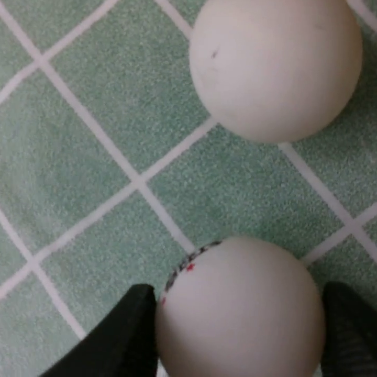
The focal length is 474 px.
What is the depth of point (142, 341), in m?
0.099
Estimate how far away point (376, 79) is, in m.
0.131
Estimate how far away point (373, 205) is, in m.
0.130
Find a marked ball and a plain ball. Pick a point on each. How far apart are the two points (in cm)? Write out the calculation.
Marked ball: at (240, 309), depth ≈ 9.4 cm
Plain ball: at (275, 67), depth ≈ 10.0 cm
Offset across the image ≈ 5.0 cm
Depth offset = 10.0 - 9.4 = 0.6 cm
Total distance = √(offset across the image² + depth offset²) = √(5.0² + 0.6²) = 5.0 cm
